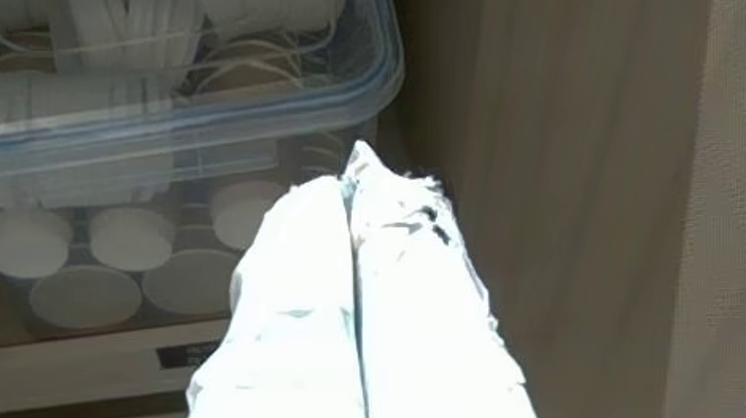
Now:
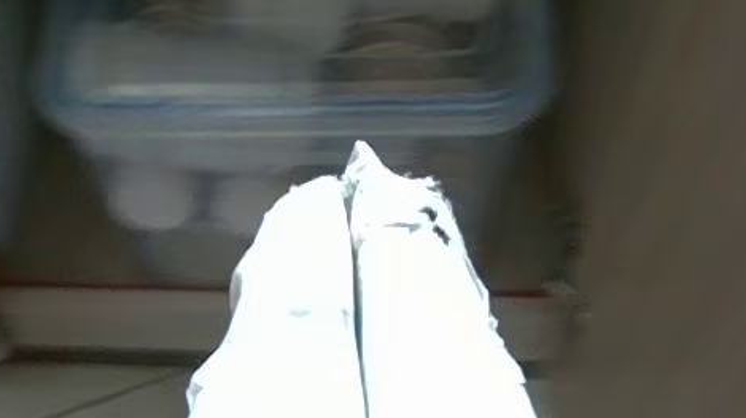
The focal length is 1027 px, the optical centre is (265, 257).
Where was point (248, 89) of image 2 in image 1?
[103, 115]
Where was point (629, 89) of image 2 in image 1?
[471, 57]
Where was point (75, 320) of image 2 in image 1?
out of view
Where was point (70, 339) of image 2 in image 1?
out of view
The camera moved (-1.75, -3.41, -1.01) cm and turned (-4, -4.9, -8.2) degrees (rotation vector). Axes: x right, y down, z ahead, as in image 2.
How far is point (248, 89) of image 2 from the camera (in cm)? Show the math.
Same point in image 1: (103, 115)
Lens distortion: small
Without the rotation = (103, 115) rotated by (4, 4.9, 8.2) degrees = (217, 27)
Disparity in y = 27 − 89 = -62 px
Pixels from centre = 27 − 257 = -230 px
Depth = (focal length × move down − pixels from centre × move ahead) / disparity = (1027 × (-3.41) − (-230) × (-1.01)) / (-62) = (-3502.07 − 232.3) / (-62) = -3734.37 / (-62) = 60.2 cm
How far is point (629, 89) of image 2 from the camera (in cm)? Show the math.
Same point in image 1: (471, 57)
Lens distortion: small
Without the rotation = (471, 57) rotated by (4, 4.9, 8.2) degrees = (601, 16)
Disparity in y = 16 − 89 = -73 px
Pixels from centre = 16 − 257 = -241 px
Depth = (focal length × move down − pixels from centre × move ahead) / disparity = (1027 × (-3.41) − (-241) × (-1.01)) / (-73) = (-3502.07 − 243.41) / (-73) = -3745.48 / (-73) = 51.3 cm
